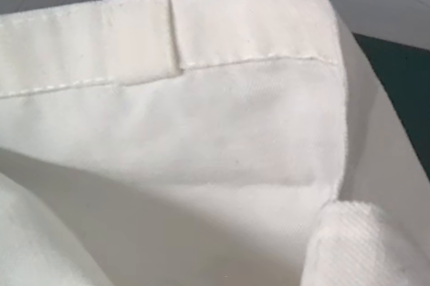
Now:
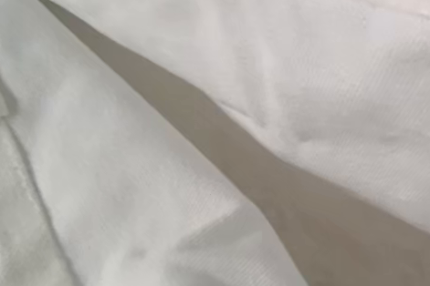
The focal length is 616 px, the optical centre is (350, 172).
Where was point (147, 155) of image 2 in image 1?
moved
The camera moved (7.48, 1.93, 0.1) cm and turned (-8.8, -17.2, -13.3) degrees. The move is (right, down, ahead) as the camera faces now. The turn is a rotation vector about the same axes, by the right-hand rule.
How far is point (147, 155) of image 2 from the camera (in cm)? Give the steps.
Match in image 1: it moved, so can't triangulate
Estimated depth: about 15.5 cm
